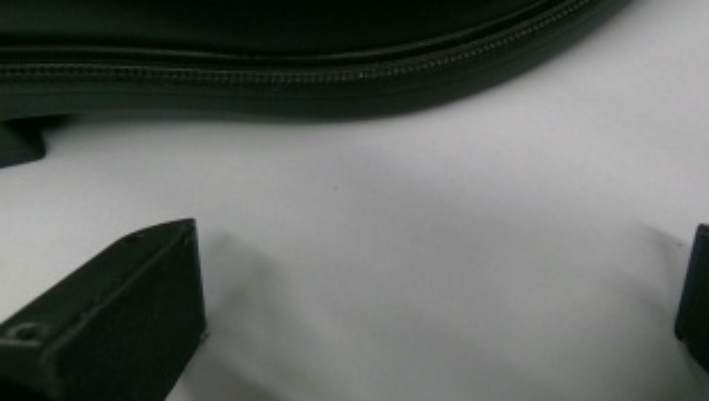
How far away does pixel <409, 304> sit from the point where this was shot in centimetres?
13 centimeters
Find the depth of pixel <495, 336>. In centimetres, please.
12 centimeters
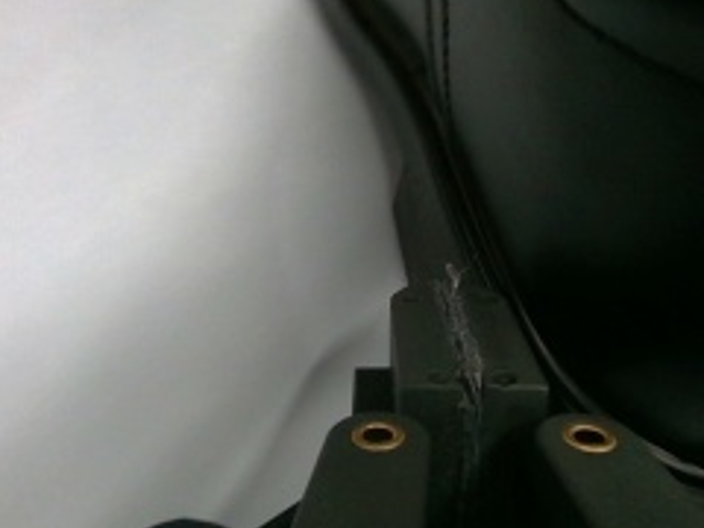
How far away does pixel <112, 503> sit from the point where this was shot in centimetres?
11 centimeters
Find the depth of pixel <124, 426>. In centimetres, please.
12 centimeters
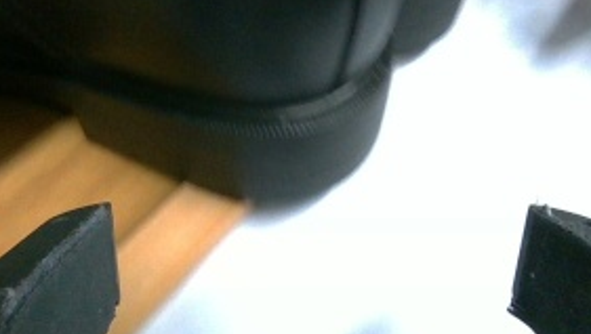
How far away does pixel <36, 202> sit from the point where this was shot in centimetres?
14 centimeters
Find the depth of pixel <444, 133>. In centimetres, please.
18 centimeters
